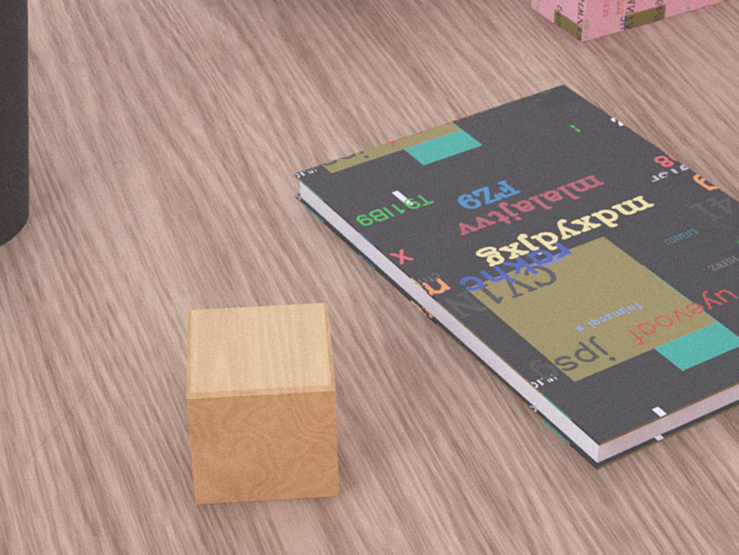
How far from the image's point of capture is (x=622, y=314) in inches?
24.22

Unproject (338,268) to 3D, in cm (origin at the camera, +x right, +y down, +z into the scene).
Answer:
(-1.2, -0.3, 66.0)

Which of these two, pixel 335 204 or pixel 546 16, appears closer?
pixel 335 204

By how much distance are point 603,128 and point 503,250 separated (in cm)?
9.8

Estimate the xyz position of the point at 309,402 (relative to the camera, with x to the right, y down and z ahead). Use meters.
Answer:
(-0.018, 0.037, 0.533)

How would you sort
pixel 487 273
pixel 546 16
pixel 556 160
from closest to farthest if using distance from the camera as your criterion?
pixel 487 273 → pixel 556 160 → pixel 546 16

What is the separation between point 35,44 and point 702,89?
0.980ft

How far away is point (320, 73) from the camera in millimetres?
783

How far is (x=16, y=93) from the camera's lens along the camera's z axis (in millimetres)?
646

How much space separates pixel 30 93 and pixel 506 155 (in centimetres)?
21.4

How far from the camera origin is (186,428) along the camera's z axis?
0.585 metres

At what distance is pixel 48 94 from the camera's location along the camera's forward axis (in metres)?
0.771

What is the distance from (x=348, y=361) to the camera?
61.3 centimetres

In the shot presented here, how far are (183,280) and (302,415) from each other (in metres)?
0.135

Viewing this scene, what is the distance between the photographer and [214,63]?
31.17 inches

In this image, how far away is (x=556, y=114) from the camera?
729 mm

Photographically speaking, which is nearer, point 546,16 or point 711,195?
point 711,195
